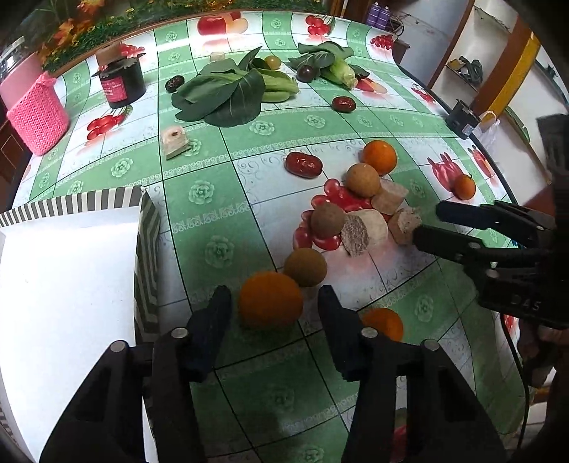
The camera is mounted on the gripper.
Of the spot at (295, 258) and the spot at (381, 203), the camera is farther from the spot at (381, 203).
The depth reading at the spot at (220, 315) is nine centimetres.
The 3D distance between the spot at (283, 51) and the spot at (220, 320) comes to forty-two centimetres.
